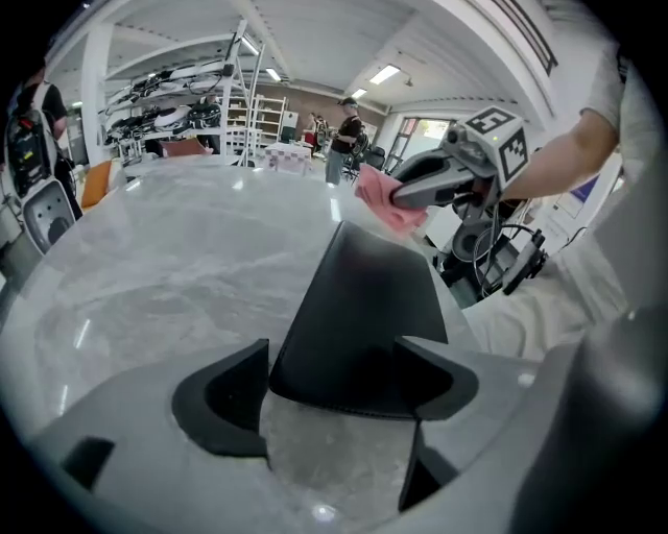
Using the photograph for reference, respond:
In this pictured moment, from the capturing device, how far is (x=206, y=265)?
13.1cm

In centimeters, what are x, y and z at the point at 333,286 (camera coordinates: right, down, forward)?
(0.0, 2.1, 13.4)

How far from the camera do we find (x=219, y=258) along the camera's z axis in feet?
0.47

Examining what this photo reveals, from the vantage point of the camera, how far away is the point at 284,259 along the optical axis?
0.553 feet

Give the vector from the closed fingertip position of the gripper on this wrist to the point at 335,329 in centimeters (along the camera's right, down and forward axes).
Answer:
(-0.7, 0.1, 1.2)

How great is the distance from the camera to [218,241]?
0.16 m

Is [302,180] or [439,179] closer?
[439,179]

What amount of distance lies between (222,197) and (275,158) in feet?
7.25

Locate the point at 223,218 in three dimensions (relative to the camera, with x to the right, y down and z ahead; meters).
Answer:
(-0.149, -0.060, 0.184)

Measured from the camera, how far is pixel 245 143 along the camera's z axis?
56.39 inches

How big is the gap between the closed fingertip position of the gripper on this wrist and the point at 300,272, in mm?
80

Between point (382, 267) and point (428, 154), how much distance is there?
0.18m

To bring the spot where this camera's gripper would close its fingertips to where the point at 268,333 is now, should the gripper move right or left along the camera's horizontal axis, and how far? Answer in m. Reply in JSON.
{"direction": "left", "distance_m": 0.058}

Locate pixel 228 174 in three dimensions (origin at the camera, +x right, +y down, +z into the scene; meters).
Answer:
(-0.234, -0.195, 0.284)

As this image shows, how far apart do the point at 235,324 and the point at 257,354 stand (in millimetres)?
63

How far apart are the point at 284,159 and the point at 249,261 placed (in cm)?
234.0

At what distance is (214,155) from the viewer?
1.43 metres

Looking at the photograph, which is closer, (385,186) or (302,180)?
(385,186)

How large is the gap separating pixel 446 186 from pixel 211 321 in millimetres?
263

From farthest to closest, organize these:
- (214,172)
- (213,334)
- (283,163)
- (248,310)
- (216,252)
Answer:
1. (283,163)
2. (214,172)
3. (216,252)
4. (248,310)
5. (213,334)

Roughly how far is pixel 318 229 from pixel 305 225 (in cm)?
2.1

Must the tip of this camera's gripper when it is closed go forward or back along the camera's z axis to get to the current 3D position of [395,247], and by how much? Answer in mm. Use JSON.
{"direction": "forward", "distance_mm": 118}

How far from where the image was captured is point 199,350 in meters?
0.08

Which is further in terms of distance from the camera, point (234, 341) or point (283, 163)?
point (283, 163)

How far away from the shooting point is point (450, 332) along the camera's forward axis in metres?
0.15

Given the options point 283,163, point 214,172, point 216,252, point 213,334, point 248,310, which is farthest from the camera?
point 283,163

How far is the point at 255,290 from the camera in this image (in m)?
0.13
